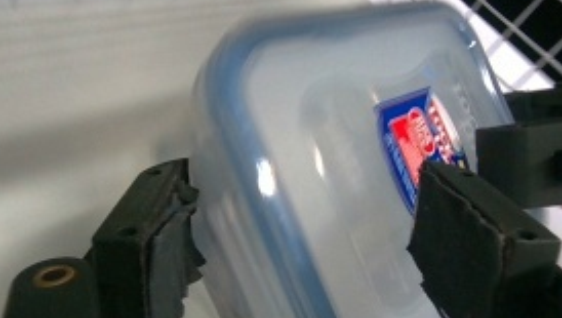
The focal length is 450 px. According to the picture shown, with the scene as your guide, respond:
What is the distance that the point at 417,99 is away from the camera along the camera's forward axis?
0.378ft

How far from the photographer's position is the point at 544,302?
2.74 inches

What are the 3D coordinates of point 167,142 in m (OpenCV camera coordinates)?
(-0.042, -0.006, 0.164)

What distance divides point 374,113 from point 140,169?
87mm

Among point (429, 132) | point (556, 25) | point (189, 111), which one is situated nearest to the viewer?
point (429, 132)

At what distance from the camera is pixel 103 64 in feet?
0.570

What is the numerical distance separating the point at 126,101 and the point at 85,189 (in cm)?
4.3

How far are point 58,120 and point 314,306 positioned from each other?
11.6 centimetres

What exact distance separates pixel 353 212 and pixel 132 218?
0.042 meters

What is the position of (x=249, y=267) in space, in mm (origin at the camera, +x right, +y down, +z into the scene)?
(-6, 20, 82)

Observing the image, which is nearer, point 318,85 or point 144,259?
point 144,259

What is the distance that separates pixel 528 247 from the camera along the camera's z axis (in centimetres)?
6.8

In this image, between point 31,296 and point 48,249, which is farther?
point 48,249

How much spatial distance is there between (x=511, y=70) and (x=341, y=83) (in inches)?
8.77

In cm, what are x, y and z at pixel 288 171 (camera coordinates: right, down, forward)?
(0.1, 0.2, 7.9)

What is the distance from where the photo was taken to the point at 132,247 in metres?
0.069

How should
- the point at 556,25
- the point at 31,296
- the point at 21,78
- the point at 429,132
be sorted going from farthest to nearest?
the point at 556,25 > the point at 21,78 > the point at 429,132 > the point at 31,296

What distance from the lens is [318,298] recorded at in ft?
0.256

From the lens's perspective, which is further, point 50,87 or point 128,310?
point 50,87

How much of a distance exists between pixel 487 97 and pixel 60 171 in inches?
5.56

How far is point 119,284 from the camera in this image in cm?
7.0

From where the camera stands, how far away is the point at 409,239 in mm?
96

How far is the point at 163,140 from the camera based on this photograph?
164 millimetres
